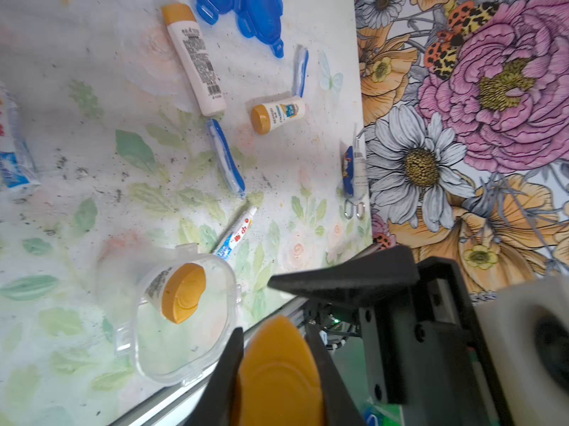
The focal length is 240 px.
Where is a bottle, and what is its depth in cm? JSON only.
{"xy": [178, 16], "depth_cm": 28.2}
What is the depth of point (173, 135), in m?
0.296
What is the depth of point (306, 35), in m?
0.505
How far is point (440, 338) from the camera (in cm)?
11.2
